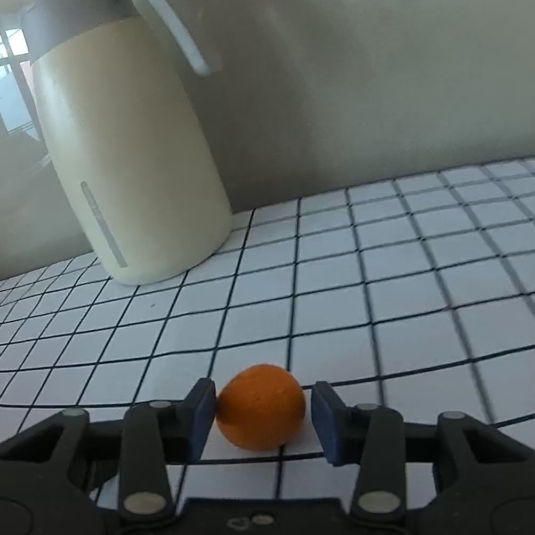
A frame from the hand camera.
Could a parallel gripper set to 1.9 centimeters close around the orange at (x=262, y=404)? No
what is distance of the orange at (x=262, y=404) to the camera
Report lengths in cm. 13.2 centimeters
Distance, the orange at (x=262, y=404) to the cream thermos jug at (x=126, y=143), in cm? 22.8 centimeters
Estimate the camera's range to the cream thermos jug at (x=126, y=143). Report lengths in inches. 10.6 inches
